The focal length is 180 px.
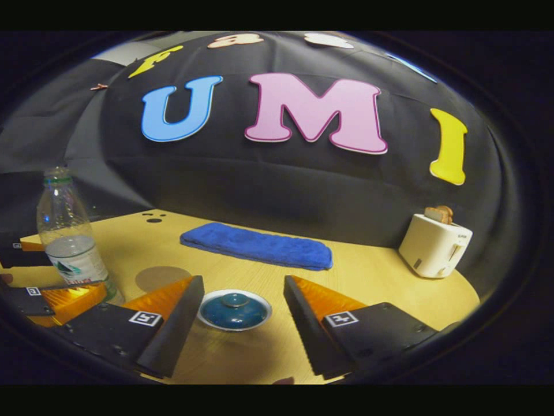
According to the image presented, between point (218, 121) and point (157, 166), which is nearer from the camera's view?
point (218, 121)

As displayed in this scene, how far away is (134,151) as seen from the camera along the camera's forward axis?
0.47 metres

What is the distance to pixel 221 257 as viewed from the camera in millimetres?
343

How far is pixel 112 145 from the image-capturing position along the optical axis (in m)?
0.38

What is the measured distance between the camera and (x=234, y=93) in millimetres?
395

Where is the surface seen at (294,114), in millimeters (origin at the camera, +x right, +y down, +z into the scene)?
(60, -288, 402)

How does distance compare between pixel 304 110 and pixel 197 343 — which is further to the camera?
pixel 304 110

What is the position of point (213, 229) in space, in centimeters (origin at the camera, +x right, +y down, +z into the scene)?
(-17.1, 6.4, 44.9)

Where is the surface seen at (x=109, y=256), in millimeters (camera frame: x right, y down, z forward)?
(-347, 109, 218)

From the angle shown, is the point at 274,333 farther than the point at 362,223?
No

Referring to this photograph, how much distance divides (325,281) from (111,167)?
0.85m

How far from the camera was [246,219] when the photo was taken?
0.55m

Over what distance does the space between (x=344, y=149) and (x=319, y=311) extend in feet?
1.47

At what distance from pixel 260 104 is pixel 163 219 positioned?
0.53 metres

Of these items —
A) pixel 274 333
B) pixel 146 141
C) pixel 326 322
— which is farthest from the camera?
pixel 146 141

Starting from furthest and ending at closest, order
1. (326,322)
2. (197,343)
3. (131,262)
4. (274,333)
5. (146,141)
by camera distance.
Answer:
(146,141)
(131,262)
(274,333)
(197,343)
(326,322)

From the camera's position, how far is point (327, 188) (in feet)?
1.54

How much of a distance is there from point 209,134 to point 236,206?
272 millimetres

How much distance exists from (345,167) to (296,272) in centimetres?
32.9

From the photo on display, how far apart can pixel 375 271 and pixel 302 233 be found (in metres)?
0.27

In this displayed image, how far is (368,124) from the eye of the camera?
37.5 cm

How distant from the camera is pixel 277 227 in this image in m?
0.54

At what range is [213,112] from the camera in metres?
0.42
